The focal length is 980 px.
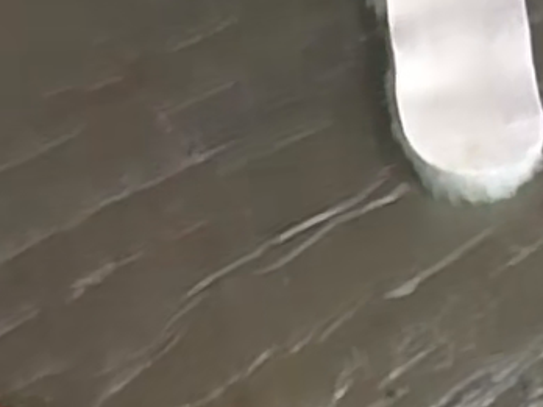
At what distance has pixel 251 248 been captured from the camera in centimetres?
41.6

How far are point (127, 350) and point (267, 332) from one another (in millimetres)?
54

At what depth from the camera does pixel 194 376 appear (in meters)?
0.383

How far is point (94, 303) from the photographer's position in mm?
404

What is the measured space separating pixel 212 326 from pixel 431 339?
0.283 feet

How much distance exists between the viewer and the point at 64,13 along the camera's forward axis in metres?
0.513

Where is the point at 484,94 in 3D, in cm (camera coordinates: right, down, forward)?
(9.5, -4.9, 43.5)

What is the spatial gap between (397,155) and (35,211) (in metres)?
0.156

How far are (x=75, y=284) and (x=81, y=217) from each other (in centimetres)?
3.4

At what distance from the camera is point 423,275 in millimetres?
401

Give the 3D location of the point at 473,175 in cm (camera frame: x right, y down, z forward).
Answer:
(8.5, -1.2, 40.9)

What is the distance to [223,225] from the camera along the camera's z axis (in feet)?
1.392

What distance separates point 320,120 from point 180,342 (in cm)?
12.7

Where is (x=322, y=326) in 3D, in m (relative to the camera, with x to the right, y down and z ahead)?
(0.020, 0.049, 0.392)

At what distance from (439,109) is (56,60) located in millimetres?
188

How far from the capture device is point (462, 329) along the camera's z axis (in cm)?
38.4

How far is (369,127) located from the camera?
447 millimetres

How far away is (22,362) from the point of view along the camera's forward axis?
15.46 inches
